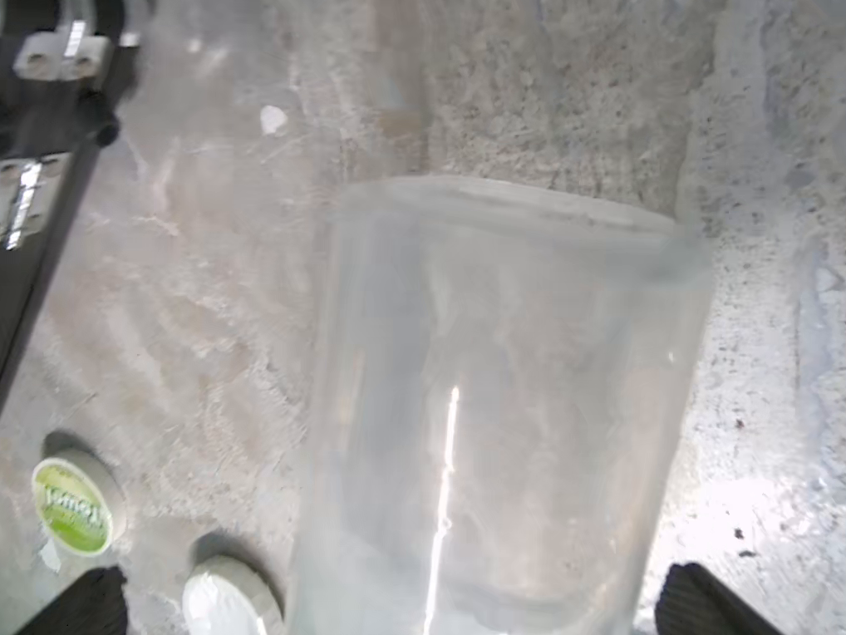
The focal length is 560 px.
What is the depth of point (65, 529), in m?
0.251
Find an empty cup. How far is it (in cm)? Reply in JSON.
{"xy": [492, 434], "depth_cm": 15.6}
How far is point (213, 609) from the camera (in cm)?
22.4
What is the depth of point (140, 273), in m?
0.203
